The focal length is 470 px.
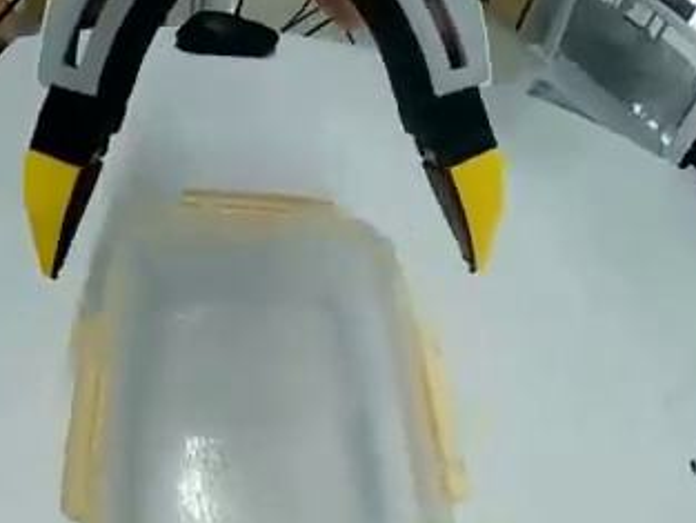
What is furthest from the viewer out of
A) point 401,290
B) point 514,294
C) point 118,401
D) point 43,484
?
point 514,294

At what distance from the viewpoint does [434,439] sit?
0.220m

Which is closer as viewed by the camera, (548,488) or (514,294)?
(548,488)

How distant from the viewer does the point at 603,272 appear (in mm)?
369

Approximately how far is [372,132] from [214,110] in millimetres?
131

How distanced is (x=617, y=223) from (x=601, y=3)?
95.1 cm

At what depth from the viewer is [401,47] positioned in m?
0.144

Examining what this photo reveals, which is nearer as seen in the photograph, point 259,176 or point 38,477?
point 38,477

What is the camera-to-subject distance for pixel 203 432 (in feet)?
0.615

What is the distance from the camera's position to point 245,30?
44.0 cm

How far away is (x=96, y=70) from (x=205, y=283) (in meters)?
0.138

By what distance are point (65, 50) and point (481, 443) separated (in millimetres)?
252

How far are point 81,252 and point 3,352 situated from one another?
73 mm

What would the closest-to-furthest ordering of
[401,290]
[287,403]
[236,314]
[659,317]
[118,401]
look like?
[118,401], [287,403], [236,314], [401,290], [659,317]

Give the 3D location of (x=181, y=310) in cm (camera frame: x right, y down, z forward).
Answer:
(-8.4, 2.4, 22.5)

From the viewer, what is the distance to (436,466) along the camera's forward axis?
211mm

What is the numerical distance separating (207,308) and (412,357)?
0.112 meters

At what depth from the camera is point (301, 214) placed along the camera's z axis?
296 mm

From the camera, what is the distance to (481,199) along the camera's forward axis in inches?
6.63

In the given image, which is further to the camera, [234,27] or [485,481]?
[234,27]

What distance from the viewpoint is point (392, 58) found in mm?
150

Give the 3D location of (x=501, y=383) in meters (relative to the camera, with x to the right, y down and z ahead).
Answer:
(0.091, 0.067, 0.256)

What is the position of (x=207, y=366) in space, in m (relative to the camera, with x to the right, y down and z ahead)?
(-0.066, 0.049, 0.210)
